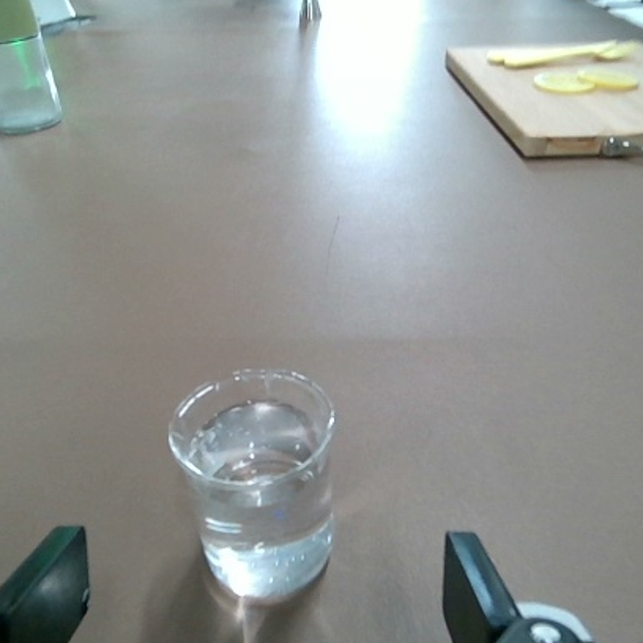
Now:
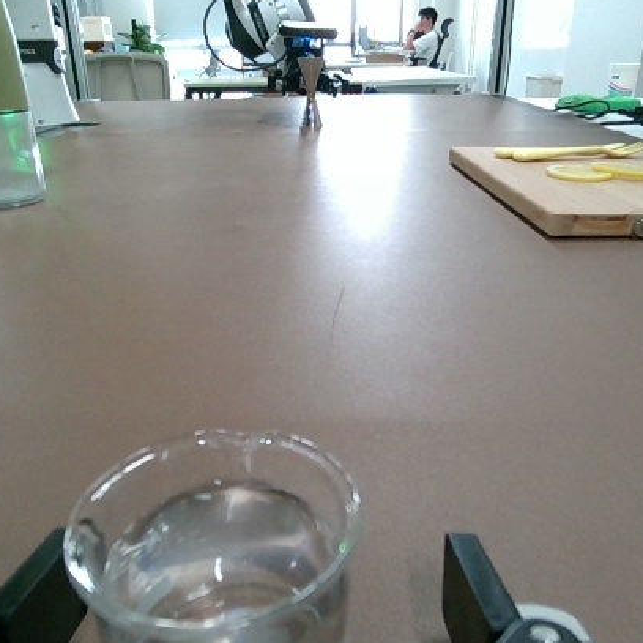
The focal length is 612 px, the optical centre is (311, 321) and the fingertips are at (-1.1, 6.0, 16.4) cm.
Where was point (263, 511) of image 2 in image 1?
[278, 416]
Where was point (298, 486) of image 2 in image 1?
[300, 403]
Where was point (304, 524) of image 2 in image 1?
[303, 424]
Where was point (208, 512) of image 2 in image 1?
[245, 418]
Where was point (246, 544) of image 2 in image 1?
[268, 435]
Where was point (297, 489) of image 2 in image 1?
[299, 405]
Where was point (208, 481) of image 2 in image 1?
[244, 401]
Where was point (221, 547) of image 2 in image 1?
[253, 438]
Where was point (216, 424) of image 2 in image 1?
[235, 351]
